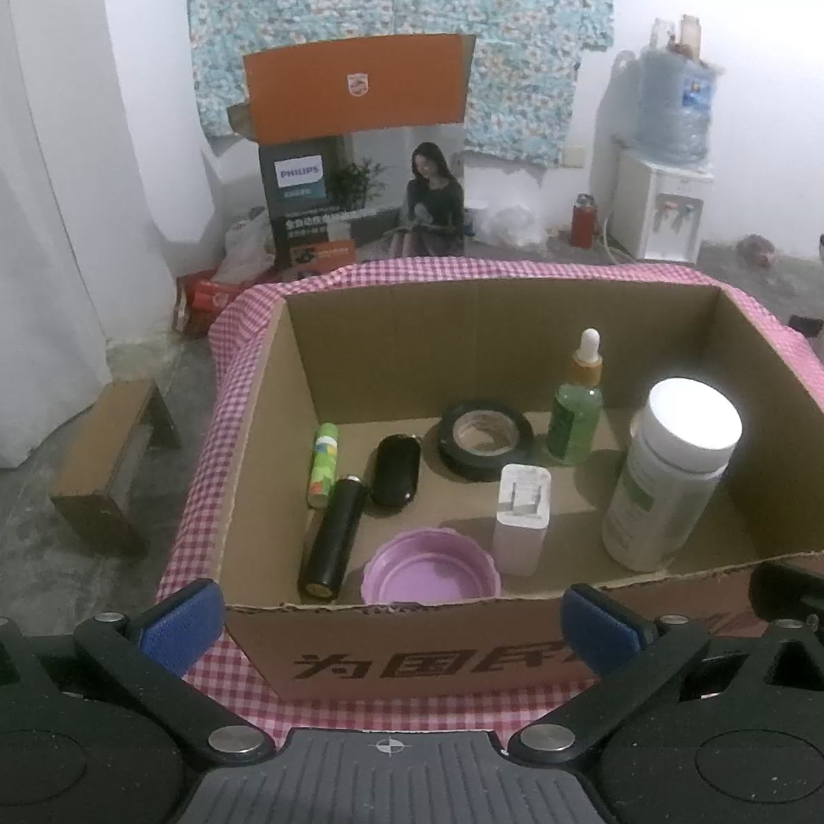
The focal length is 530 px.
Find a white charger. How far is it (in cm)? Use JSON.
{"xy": [521, 520], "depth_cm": 26.7}
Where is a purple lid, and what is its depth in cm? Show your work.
Position in the image: (430, 570)
Edge pixels: (362, 573), (493, 561)
Size in pixels = √((493 - 362)² + (573 - 561)²) = 132 px
Real size ≈ 7.2 cm
Depth = focal length × real size / size in pixels = 530 × 7.2 / 132 = 28.9 cm
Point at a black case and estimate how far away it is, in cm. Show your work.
Position in the image: (395, 471)
Edge pixels: (372, 470), (418, 477)
Size in pixels = √((418 - 372)² + (477 - 470)²) = 47 px
Real size ≈ 3.1 cm
Depth = focal length × real size / size in pixels = 530 × 3.1 / 47 = 35.0 cm
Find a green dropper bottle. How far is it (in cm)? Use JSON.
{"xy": [577, 415], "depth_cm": 32.1}
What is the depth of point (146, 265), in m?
1.25
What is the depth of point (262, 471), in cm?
24.5
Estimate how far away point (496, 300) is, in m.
0.33
